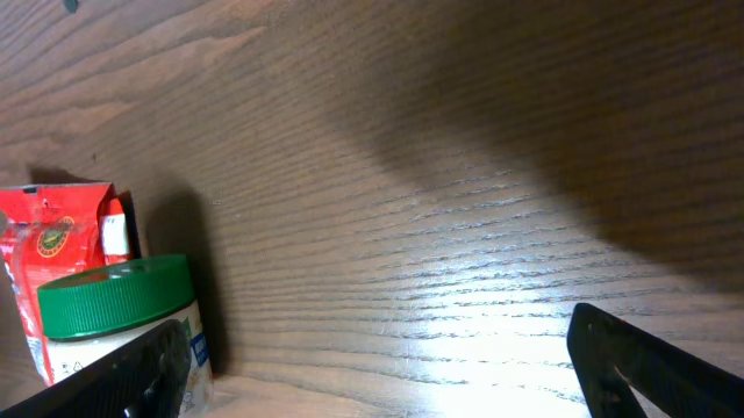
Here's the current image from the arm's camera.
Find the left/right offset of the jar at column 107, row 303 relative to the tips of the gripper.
4.6 inches to the left
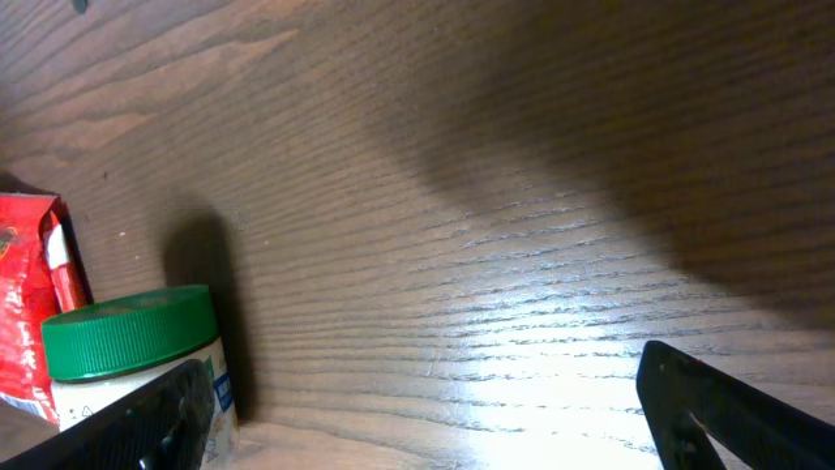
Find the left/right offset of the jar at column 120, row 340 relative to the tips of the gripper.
4.6 inches to the left
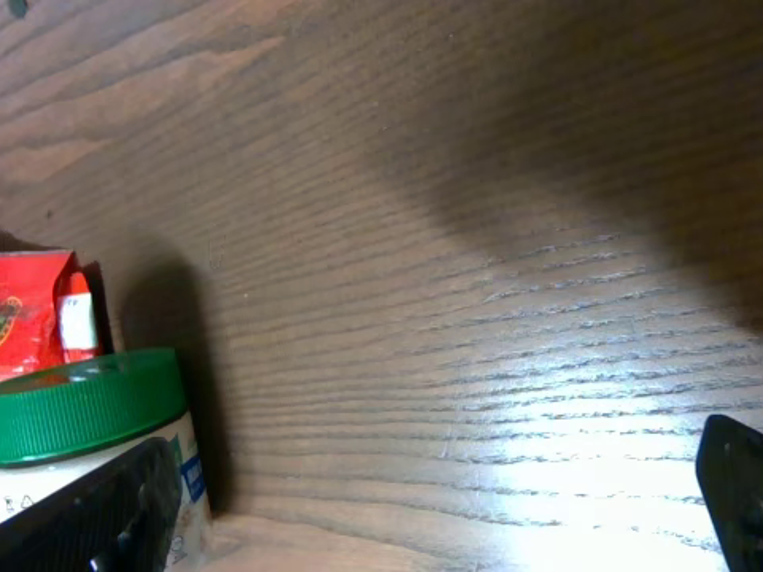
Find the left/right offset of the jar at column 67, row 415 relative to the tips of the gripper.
4.6 inches to the left
